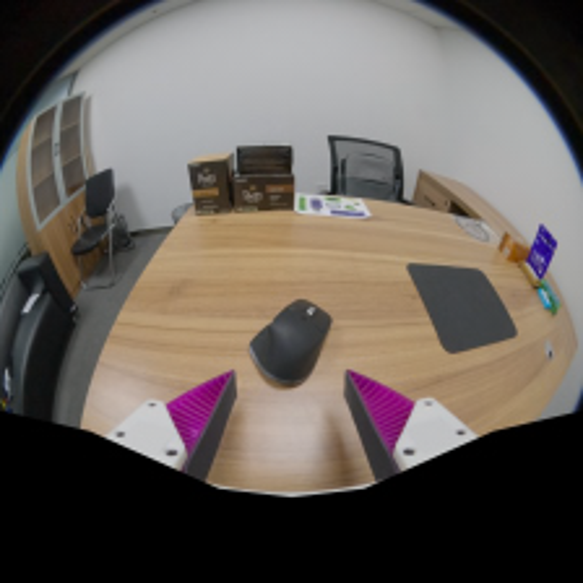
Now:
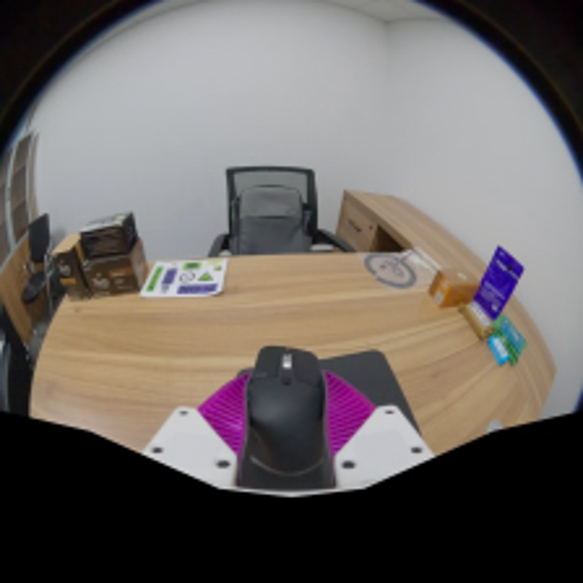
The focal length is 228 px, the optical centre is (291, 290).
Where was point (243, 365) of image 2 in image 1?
[408, 261]
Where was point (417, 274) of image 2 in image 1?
[489, 235]
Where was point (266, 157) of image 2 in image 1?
[348, 133]
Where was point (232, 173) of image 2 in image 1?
[333, 140]
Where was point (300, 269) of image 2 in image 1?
[417, 214]
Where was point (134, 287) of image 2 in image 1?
[288, 204]
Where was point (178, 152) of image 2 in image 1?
[264, 119]
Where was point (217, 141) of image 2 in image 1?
[303, 114]
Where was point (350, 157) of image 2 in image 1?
[420, 142]
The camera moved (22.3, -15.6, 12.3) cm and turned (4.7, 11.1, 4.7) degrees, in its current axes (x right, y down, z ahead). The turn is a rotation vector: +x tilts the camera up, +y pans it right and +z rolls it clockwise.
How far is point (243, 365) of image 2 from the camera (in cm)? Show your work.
Same point in image 1: (408, 261)
Lens distortion: too large to triangulate
Depth ≈ 33.9 cm
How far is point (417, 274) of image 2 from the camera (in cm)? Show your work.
Same point in image 1: (489, 235)
Lens distortion: too large to triangulate
Depth ≈ 60.5 cm
